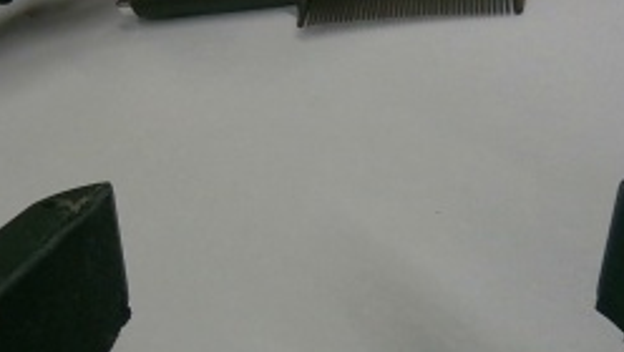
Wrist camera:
In the real scene, the spot at 421,26 and the spot at 358,189 are separated by 9.9 cm, point to point.
The spot at 479,1 has a depth from the camera of 25.6 cm.
Between the spot at 36,194 and the spot at 429,187, the distance is 17.7 cm.
